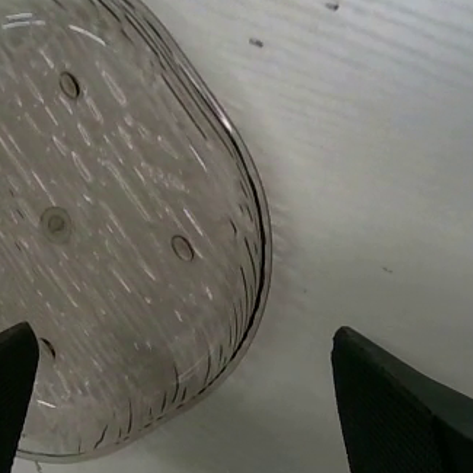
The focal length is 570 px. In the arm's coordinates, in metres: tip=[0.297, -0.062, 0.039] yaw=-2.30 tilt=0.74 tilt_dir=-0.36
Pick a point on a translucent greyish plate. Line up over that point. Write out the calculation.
Translucent greyish plate: at (40, 166)
Going straight down, the gripper lands at: (220, 308)
Offset right in the image ≈ -0.063 m
Offset up in the image ≈ 0.043 m
Image right, in the arm's axes = (cos(yaw), sin(yaw)) = (cos(-2.30), sin(-2.30)) = (-0.666, -0.746)
Image up, in the arm's axes = (-sin(yaw), cos(yaw)) = (0.746, -0.666)
Move = offset right * image right + offset up * image up = -0.063 * (-0.666, -0.746) + 0.043 * (0.746, -0.666) = (0.074, 0.018) m
New position = tip + move = (0.297, -0.062) + (0.074, 0.018) = (0.371, -0.044) m
Length of the move = sqrt(0.074^2 + 0.018^2) = 0.076 m
Already lined up (within 0.02 m)? 0.076 >= 0.02, so no
